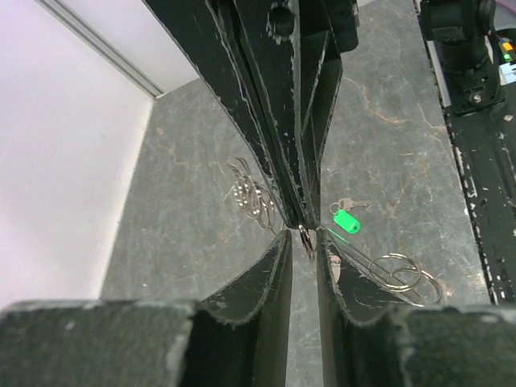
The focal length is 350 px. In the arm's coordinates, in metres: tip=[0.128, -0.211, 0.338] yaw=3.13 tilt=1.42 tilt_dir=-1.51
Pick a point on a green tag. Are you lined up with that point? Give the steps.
Green tag: pixel (343, 219)
Going straight down, the gripper lands at: (303, 238)
Gap right in the picture: about -0.104 m (measured in the arm's xy plane; from this camera angle, the point appears right of the landing spot)
Gap up in the picture: about 0.171 m
Picture right, in the arm's axes = (cos(yaw), sin(yaw)) = (cos(3.13), sin(3.13)) = (-1.000, 0.012)
Picture up, in the arm's axes = (-sin(yaw), cos(yaw)) = (-0.012, -1.000)
Move = gap right * picture right + gap up * picture up = -0.104 * (-1.000, 0.012) + 0.171 * (-0.012, -1.000) = (0.102, -0.172) m
Goal = tip + move = (0.128, -0.211) + (0.102, -0.172) = (0.230, -0.383) m
Distance to move = sqrt(0.102^2 + (-0.172)^2) = 0.200 m
Lined up (within 0.02 m)? 0.200 >= 0.02, so no
